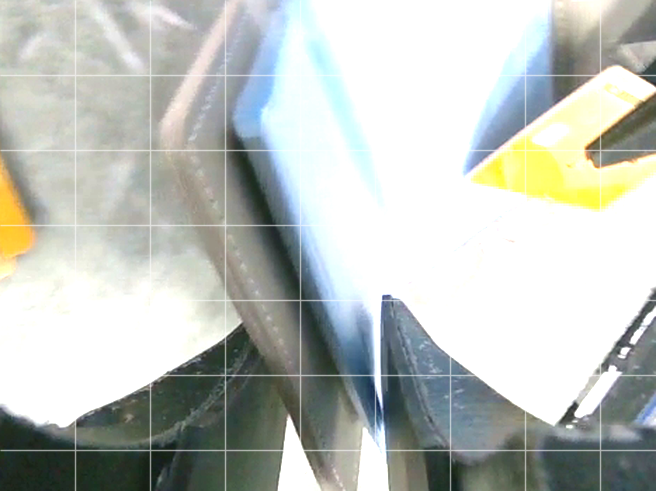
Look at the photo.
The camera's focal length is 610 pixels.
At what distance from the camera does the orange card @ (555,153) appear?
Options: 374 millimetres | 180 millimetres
180 millimetres
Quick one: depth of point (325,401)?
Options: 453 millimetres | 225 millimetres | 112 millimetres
112 millimetres
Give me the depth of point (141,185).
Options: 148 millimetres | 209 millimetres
148 millimetres
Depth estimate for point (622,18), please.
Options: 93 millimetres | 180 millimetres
180 millimetres
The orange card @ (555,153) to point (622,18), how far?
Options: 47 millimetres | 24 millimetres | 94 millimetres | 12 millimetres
47 millimetres
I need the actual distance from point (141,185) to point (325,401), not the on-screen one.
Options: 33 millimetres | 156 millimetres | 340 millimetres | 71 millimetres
71 millimetres
